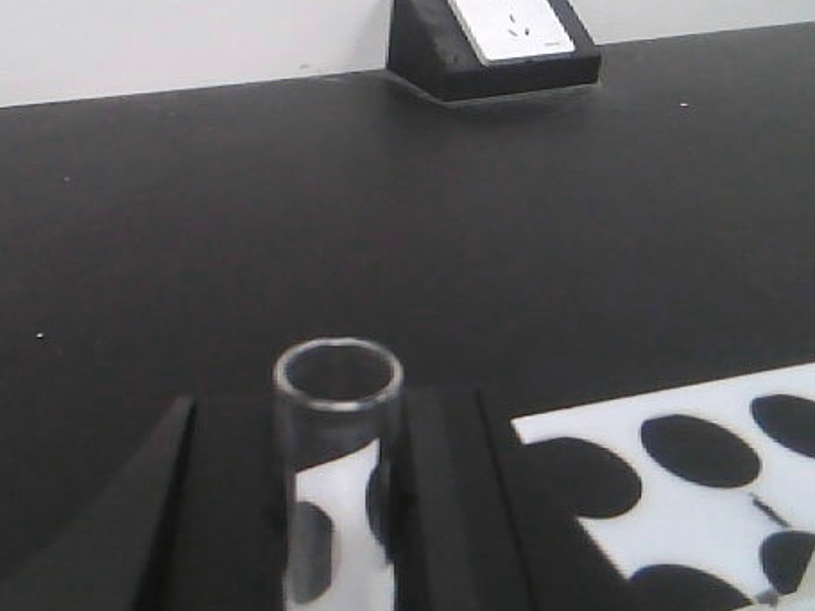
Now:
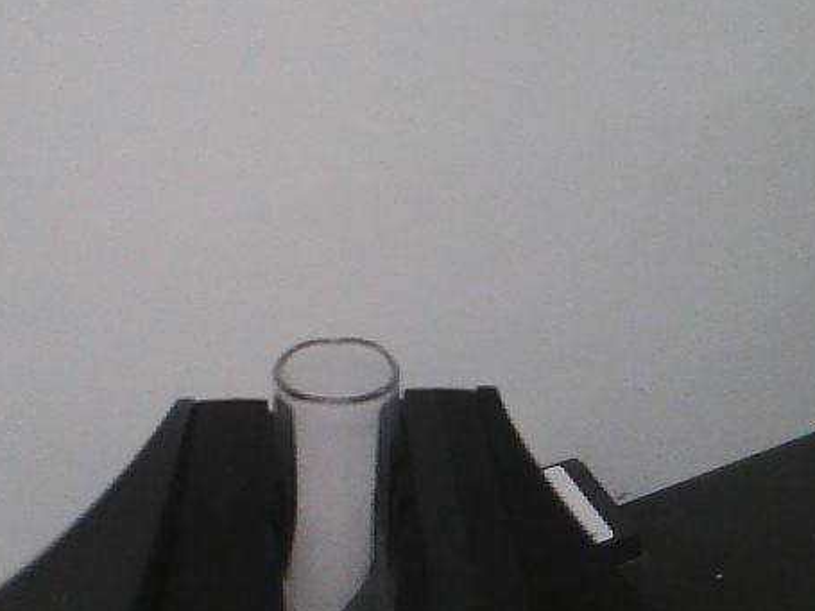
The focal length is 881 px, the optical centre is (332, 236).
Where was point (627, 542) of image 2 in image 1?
[586, 60]
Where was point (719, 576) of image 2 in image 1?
[687, 106]
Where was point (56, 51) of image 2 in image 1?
out of view
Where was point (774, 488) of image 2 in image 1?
[752, 53]
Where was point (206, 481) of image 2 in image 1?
on the gripper
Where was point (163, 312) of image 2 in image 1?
out of view
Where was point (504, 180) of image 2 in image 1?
out of view
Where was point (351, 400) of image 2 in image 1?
moved
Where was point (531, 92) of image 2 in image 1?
out of view
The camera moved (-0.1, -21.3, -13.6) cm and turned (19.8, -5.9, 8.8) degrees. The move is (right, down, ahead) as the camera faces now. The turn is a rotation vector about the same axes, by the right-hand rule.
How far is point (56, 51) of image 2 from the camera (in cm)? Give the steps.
Same point in image 1: out of view, so can't triangulate
Depth by eye ≈ 67.2 cm
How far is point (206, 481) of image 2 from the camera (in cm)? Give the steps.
Same point in image 1: it moves with the camera, so can't triangulate
Depth by eye ≈ 10.1 cm
